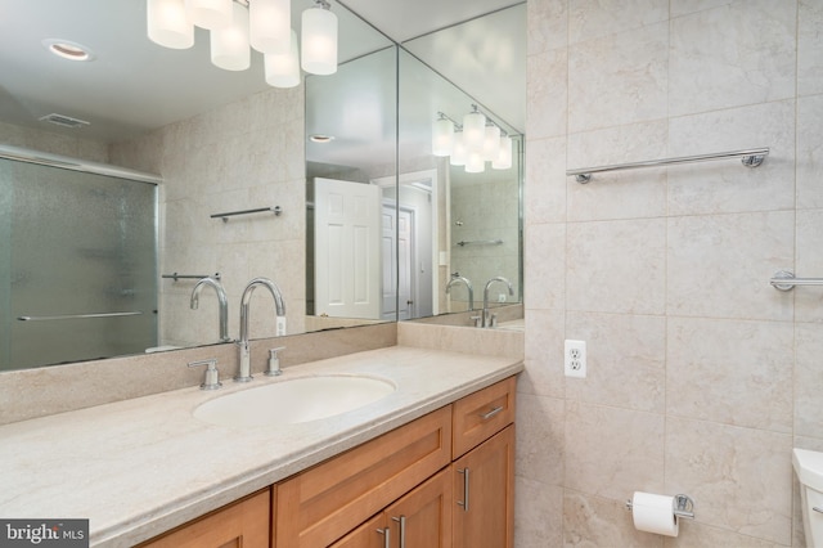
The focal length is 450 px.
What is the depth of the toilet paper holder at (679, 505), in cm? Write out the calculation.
Edges: (626, 501), (694, 509)
True span ≈ 22.4 cm
Span in pixels = sqrt((694 - 626)^2 + (509 - 501)^2) = 68 px
Distance = focal length * true span / span in pixels = 450 * 22.4 / 68 = 148.2 cm
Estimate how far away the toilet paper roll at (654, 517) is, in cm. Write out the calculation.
Edges: (632, 519), (677, 519)
True span ≈ 14.8 cm
Span in pixels = 677 - 632 = 45 px
Distance = focal length * true span / span in pixels = 450 * 14.8 / 45 = 148.0 cm
